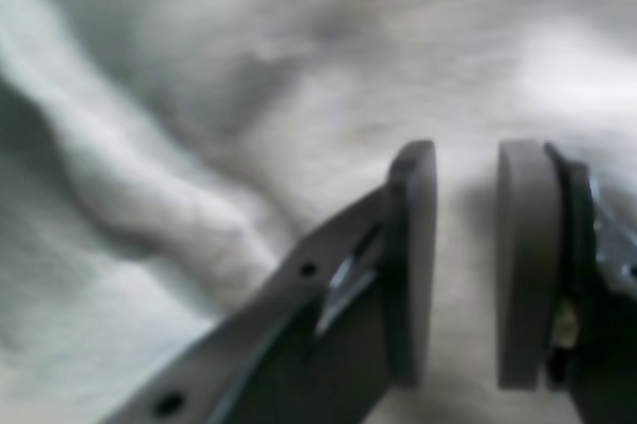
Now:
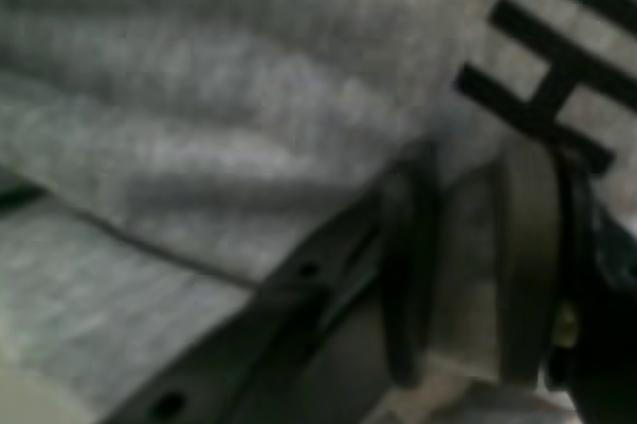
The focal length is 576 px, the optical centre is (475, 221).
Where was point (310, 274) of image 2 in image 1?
on the gripper
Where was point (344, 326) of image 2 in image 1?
on the gripper
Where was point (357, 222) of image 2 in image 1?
on the gripper
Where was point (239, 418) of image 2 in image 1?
on the gripper
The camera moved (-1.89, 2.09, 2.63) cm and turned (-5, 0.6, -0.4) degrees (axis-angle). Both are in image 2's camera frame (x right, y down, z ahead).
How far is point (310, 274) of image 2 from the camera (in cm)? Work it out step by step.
Match in image 1: it moves with the camera, so can't triangulate
Estimated depth ≈ 8.5 cm
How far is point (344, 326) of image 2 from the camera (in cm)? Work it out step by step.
Match in image 1: it moves with the camera, so can't triangulate
Estimated depth ≈ 8.1 cm
